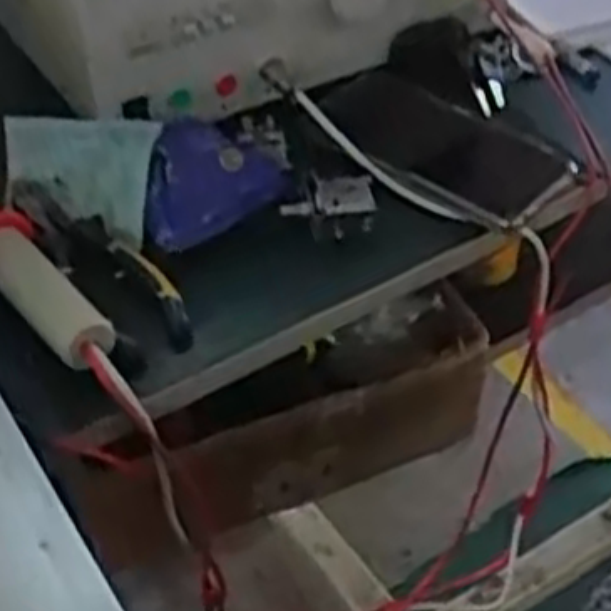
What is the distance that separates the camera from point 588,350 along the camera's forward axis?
59.38 inches

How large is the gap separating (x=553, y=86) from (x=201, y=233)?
272 mm

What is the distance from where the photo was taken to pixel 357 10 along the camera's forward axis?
2.427 feet

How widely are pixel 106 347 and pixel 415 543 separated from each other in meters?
0.960

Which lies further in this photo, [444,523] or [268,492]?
[444,523]

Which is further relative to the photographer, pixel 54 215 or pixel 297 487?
pixel 297 487

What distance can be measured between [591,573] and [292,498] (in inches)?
24.16

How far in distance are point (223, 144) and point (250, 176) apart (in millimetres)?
27

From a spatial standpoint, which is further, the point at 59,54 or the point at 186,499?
the point at 59,54

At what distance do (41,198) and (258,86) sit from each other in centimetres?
15.9

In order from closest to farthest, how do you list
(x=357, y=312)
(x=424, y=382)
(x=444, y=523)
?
(x=357, y=312) < (x=424, y=382) < (x=444, y=523)

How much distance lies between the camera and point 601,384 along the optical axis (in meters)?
1.523

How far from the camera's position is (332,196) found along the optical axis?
68.4cm

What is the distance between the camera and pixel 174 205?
0.680 metres

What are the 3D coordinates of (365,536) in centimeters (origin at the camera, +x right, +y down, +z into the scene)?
(7.5, 28.3, 142.7)

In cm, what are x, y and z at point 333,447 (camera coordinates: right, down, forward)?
(1.8, 9.0, 73.5)

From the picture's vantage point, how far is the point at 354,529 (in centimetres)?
141.3

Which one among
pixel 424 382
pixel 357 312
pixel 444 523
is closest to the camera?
pixel 357 312

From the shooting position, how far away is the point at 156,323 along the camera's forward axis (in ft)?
2.064

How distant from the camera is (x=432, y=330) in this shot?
2.515ft

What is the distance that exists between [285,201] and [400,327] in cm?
12.5

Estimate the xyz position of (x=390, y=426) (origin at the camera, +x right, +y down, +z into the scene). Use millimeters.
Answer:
(55, 77, 743)

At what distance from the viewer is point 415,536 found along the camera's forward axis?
4.841ft
